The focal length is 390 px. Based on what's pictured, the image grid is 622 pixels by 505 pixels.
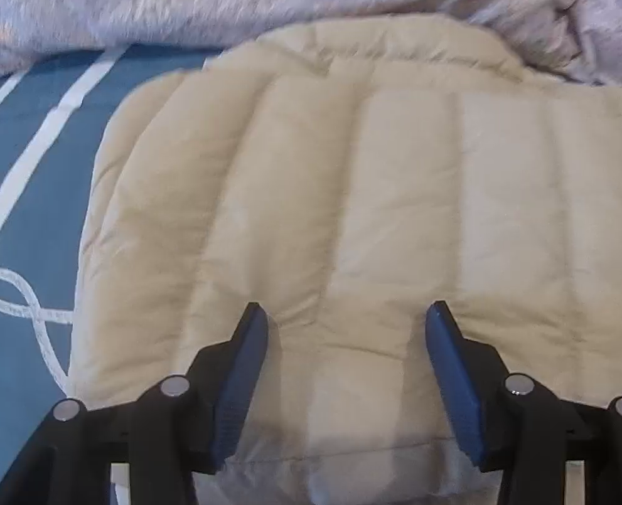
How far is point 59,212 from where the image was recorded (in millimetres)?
198

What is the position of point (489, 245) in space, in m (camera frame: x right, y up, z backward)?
(0.063, 0.002, -0.126)

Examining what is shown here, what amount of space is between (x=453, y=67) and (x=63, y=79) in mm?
328

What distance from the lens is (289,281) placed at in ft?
0.416

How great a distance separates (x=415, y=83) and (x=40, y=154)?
0.261 meters

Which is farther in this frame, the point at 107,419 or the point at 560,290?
the point at 560,290

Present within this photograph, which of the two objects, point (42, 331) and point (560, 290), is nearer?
point (560, 290)

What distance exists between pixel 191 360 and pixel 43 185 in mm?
186

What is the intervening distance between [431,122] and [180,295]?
12.4 centimetres

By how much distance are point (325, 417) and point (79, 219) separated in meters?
0.177

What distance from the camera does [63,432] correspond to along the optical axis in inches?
2.46

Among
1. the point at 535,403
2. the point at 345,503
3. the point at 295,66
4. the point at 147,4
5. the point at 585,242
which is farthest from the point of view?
the point at 147,4

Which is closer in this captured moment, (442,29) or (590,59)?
(442,29)

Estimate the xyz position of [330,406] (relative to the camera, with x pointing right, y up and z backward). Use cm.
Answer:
(0.5, -4.6, -11.0)

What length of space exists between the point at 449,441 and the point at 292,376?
51 millimetres

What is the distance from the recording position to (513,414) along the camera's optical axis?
0.066m

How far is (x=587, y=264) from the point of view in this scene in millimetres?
117

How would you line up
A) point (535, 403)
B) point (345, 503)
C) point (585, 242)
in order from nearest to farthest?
point (535, 403)
point (345, 503)
point (585, 242)

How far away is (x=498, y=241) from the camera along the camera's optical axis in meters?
0.126

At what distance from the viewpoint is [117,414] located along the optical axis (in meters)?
0.076

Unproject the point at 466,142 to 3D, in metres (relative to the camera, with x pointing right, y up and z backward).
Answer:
(0.066, 0.046, -0.150)

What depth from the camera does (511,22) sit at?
0.228m

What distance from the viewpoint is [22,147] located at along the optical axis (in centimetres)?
23.2
